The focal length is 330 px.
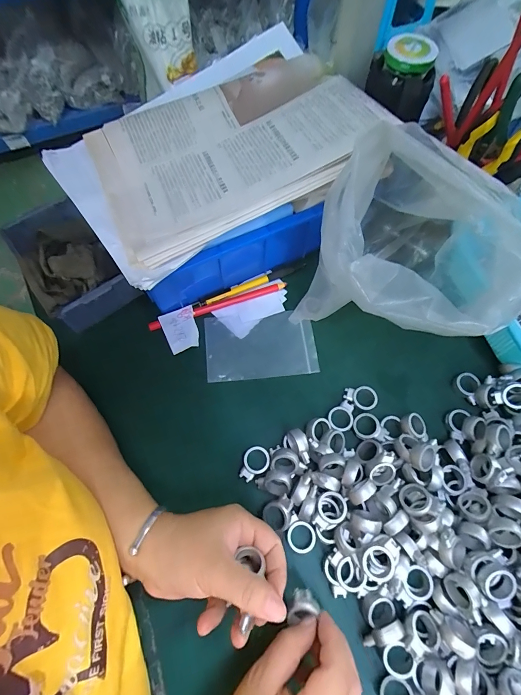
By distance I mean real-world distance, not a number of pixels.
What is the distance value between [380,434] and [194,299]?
0.837ft

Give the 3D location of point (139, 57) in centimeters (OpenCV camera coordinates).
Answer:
(-61.0, -146.4, 167.4)

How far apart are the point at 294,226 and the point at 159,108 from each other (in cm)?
22.1

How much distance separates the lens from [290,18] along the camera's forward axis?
1.320m

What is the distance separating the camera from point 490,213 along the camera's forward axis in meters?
0.250

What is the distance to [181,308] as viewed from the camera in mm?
391

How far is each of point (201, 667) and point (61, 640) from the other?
0.465 feet

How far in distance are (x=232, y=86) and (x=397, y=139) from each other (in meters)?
0.227

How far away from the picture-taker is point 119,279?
355 millimetres

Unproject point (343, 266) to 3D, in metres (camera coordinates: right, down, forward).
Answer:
(0.064, -0.062, 0.255)

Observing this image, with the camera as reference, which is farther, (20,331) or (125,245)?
(125,245)

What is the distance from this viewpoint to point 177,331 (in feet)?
1.244

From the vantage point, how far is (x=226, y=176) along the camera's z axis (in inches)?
12.96

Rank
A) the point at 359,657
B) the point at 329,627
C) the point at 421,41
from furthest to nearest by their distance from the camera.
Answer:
the point at 421,41 > the point at 359,657 > the point at 329,627

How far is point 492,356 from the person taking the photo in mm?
366

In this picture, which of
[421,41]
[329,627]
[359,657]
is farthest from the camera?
[421,41]

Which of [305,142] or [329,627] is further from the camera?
[305,142]

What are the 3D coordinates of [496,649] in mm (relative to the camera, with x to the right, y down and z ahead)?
(187, 240, 263)

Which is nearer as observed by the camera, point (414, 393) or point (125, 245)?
point (125, 245)

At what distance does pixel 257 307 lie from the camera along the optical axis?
398 mm

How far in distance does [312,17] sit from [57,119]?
1.664 meters

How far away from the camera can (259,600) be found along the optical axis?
0.221 meters

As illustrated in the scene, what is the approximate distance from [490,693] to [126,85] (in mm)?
2894
